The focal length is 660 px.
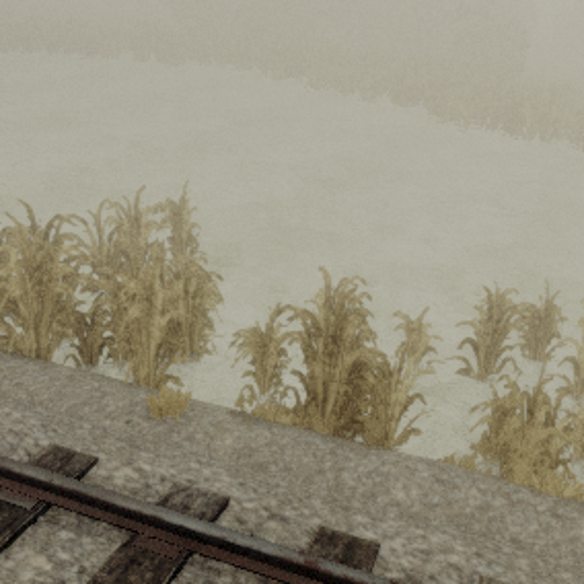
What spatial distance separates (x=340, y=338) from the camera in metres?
6.93

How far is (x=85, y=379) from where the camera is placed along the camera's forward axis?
7409 mm

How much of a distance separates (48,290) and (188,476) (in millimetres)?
3380

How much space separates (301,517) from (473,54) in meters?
30.1

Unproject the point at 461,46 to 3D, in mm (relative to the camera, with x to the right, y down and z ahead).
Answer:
(8517, -12313, 31248)

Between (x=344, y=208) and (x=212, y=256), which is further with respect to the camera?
(x=344, y=208)

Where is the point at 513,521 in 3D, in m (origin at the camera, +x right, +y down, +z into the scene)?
(1.84, 1.87, 5.40)

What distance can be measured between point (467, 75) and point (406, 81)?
2.54m

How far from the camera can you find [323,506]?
539cm

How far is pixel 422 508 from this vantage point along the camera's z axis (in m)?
5.54

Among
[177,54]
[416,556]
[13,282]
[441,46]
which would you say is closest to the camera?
[416,556]

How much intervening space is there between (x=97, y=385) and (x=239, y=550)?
300cm

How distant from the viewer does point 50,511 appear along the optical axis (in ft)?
17.5

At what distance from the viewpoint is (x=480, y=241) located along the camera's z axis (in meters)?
13.7

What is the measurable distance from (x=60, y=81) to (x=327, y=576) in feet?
100

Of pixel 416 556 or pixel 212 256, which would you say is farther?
pixel 212 256

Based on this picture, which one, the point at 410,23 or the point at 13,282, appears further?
the point at 410,23

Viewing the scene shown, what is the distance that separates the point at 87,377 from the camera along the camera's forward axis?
7508 mm

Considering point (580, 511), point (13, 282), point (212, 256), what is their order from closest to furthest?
point (580, 511) → point (13, 282) → point (212, 256)

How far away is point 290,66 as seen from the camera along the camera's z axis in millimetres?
30811

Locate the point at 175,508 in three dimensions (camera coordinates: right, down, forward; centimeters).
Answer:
(-85, 162, 527)

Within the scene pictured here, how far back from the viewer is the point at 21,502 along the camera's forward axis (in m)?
5.33

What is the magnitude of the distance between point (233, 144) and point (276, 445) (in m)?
16.2
